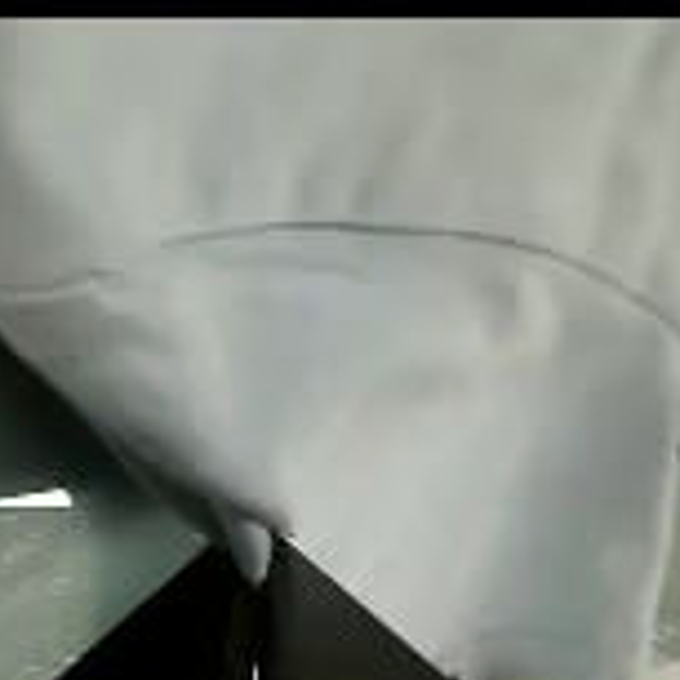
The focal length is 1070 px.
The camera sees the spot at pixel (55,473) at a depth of fifteen centimetres.
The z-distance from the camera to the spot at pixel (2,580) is sixteen centimetres.
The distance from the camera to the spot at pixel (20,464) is fifteen centimetres.
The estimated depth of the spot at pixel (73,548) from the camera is sixteen centimetres.
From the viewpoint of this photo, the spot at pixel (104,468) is sixteen centimetres away.
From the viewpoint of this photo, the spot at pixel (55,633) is seventeen centimetres away.
